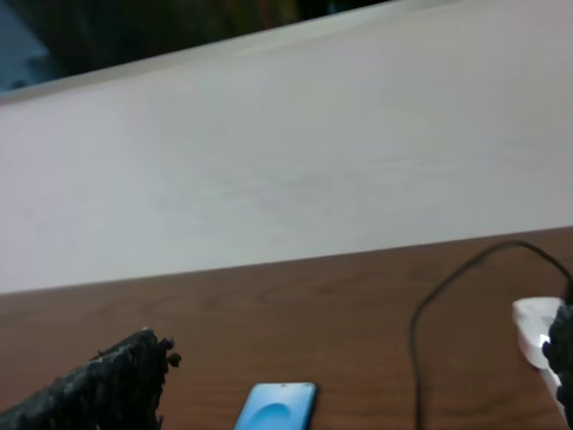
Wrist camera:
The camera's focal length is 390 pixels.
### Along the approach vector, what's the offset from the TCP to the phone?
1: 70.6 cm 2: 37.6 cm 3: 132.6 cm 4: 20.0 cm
4

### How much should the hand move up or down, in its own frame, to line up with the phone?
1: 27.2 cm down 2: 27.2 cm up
1

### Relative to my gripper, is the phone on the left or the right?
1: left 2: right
1

